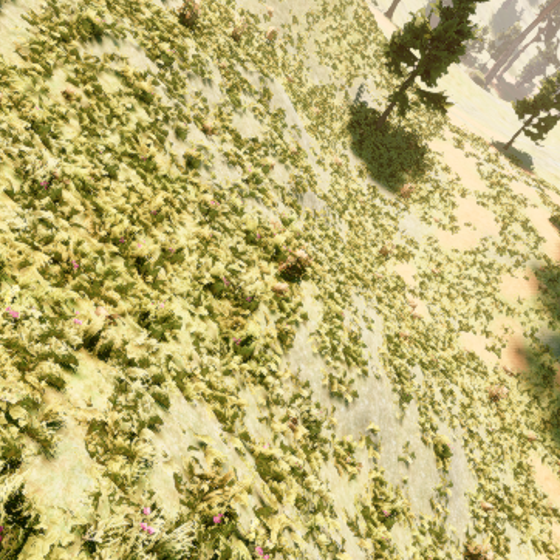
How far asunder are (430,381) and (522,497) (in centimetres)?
582

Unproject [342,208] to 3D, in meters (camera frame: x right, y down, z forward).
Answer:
(2.52, -2.93, 21.14)

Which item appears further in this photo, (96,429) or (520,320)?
(520,320)

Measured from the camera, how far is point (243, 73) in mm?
16689

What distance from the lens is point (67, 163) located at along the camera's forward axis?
7.54 m

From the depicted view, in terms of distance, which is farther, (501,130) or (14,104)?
(501,130)

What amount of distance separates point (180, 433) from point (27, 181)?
156 inches

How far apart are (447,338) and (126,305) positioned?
17.5 metres

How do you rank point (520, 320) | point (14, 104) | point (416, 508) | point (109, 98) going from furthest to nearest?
point (520, 320)
point (416, 508)
point (109, 98)
point (14, 104)

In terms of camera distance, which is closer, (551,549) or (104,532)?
(104,532)

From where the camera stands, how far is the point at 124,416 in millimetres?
4483

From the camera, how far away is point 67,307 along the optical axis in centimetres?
500

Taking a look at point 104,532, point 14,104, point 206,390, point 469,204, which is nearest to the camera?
point 104,532

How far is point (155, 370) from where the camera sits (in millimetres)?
5334

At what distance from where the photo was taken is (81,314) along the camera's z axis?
5110 millimetres

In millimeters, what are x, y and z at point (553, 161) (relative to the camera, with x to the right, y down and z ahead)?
(20987, -9032, 40954)

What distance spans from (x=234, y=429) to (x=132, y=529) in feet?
9.70

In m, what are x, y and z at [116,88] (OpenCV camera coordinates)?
(-3.52, -4.05, 10.57)

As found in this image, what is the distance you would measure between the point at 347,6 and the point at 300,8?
5.07 m

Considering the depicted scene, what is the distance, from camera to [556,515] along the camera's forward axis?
1784 cm

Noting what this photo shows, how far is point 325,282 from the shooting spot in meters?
12.9

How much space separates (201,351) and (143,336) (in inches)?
54.5

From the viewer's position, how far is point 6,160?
6.44 metres
